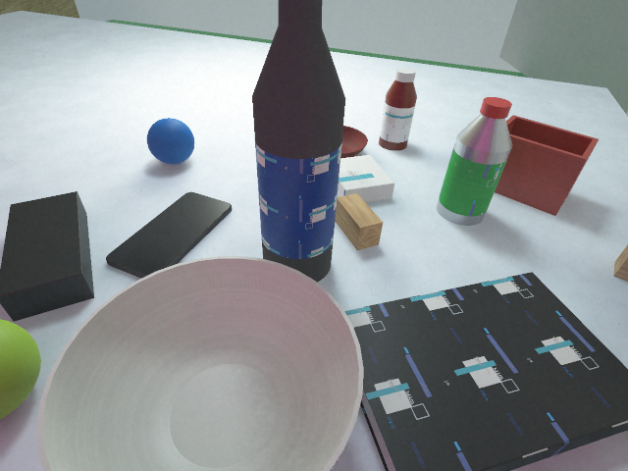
1. Depth of the block seen at 358,222 from the viewer? Answer in millimeters. No need to be exact. Say it as you would aloud.
Four hundred thirty-seven millimetres
2. How far away does the box seen at 364,179 sit from the point where this was shot? Answer in millimeters. No need to be exact. Say it as you would aloud.
Five hundred twenty-five millimetres
3. How far does the ball seen at 171,140 lie from the point of view of this shot? Answer in millimeters. No need to be exact. Say it as you would aloud.
Five hundred forty-one millimetres
